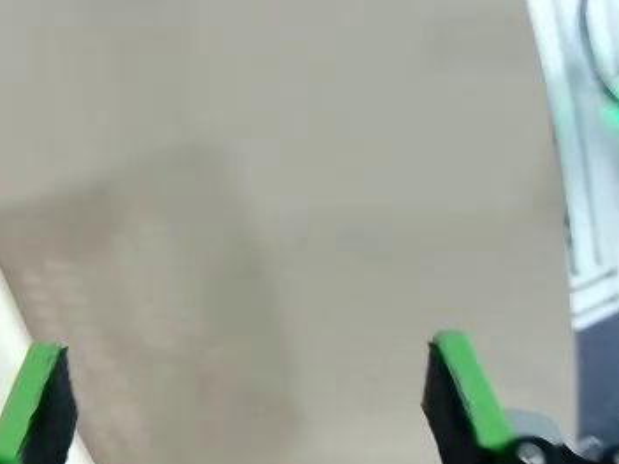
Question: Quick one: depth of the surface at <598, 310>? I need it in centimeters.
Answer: Approximately 61.6 centimeters.

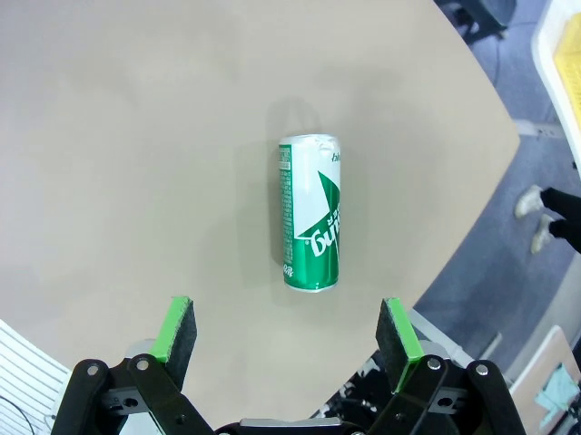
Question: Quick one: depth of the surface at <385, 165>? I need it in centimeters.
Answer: Approximately 33.4 centimeters.

